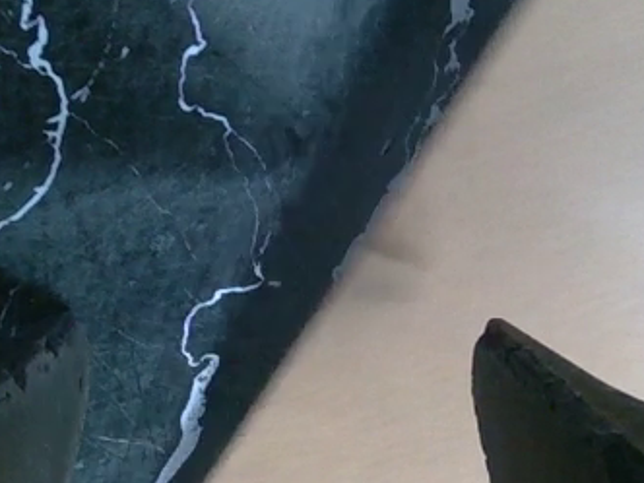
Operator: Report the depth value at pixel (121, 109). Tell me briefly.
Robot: Depth: 12.3 centimeters.
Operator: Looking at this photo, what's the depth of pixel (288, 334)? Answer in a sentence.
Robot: It's roughly 18.9 centimeters from the lens.
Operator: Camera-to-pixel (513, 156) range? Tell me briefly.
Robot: Depth: 18.3 centimeters.
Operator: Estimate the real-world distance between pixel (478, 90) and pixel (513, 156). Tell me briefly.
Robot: Estimated: 2.3 centimeters.
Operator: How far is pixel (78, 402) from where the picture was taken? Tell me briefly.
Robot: Depth: 14.4 centimeters.
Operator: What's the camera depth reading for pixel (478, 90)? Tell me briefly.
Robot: 16.6 centimeters.
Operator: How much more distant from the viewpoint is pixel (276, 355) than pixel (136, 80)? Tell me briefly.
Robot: Approximately 7.1 centimeters.
